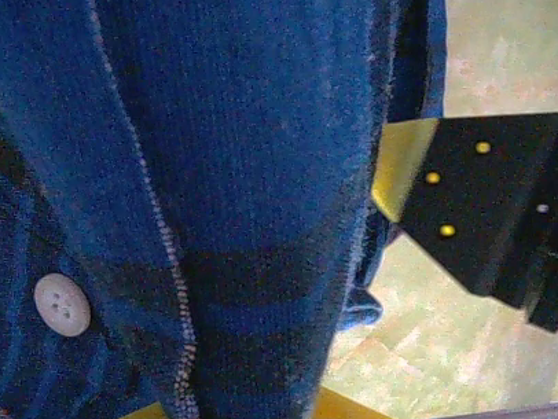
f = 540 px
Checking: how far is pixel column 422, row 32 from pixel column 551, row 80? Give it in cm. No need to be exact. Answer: 16cm.
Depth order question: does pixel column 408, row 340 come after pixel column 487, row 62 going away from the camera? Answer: Yes.
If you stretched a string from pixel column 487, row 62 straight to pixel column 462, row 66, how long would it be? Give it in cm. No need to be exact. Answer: 2cm.
